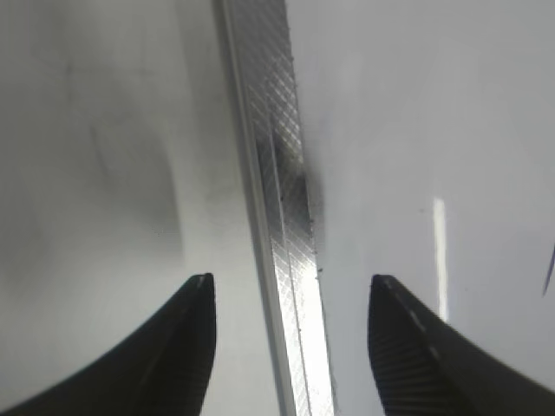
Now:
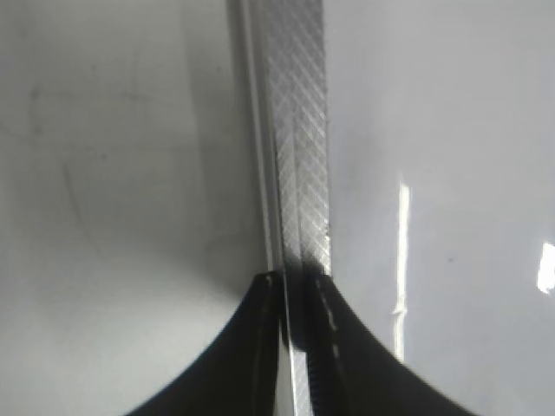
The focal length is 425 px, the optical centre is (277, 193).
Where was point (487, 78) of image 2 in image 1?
[443, 58]
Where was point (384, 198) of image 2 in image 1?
[359, 161]
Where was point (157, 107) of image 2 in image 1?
[168, 83]
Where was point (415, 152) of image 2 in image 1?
[384, 121]
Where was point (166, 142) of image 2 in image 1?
[176, 111]
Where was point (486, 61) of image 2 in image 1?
[440, 44]
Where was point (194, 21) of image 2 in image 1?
[195, 17]
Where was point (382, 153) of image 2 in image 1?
[354, 122]
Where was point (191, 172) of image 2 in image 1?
[195, 136]
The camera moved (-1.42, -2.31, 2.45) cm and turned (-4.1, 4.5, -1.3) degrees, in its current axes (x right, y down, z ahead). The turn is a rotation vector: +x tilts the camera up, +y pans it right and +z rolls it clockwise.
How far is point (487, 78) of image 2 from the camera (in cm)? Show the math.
Match in image 1: (443, 58)
Lens distortion: small
Corrected for the turn = (443, 58) rotated by (4.1, -4.5, 1.3) degrees = (413, 31)
Disparity in x = 413 - 487 = -74 px
Pixels from centre = 413 - 277 = 136 px
Depth = (focal length * move right - pixels from centre * move ahead) / disparity = (425 * (-1.42) - 136 * 2.45) / (-74) = (-603.5 - 333.2) / (-74) = -936.7 / (-74) = 12.7 cm
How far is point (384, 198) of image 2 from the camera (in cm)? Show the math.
Match in image 1: (359, 161)
Lens distortion: small
Corrected for the turn = (359, 161) rotated by (4.1, -4.5, 1.3) degrees = (326, 132)
Disparity in y = 132 - 198 = -66 px
Pixels from centre = 132 - 193 = -61 px
Depth = (focal length * move down - pixels from centre * move ahead) / disparity = (425 * (-2.31) - (-61) * 2.45) / (-66) = (-981.75 - (-149.45)) / (-66) = -832.3 / (-66) = 12.6 cm
